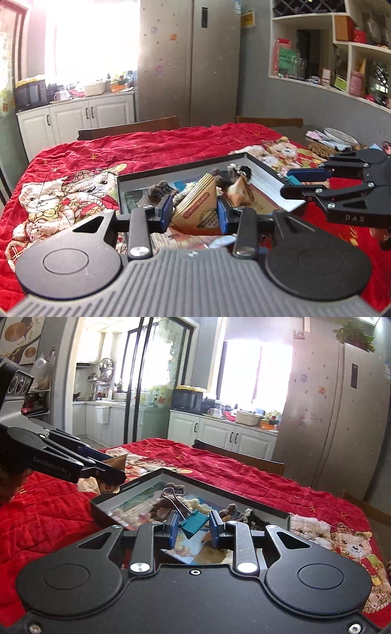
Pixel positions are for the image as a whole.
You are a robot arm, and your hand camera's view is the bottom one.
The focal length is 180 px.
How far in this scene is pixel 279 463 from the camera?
0.728m

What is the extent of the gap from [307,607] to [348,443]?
149.8 cm

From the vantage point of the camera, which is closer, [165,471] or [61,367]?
[165,471]

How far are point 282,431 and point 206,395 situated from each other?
1.101m

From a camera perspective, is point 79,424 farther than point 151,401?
Yes

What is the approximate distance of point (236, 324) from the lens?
1856 mm

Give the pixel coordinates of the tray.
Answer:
[102, 509]

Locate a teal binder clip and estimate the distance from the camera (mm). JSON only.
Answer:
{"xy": [193, 523], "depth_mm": 132}

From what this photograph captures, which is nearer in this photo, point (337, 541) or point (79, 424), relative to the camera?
point (337, 541)

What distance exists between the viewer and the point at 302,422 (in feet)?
3.831

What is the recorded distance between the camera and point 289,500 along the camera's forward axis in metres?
0.464

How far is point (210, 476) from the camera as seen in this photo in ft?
1.776

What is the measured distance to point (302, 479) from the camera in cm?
126.0

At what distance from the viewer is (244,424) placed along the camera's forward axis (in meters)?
1.880

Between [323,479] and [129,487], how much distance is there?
1.393 meters

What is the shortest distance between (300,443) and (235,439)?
760 mm

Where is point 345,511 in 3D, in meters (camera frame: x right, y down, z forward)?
(0.478, 0.129, 0.415)

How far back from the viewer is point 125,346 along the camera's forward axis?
304.4 centimetres

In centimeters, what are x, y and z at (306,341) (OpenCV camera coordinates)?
(87.2, -101.3, 94.1)
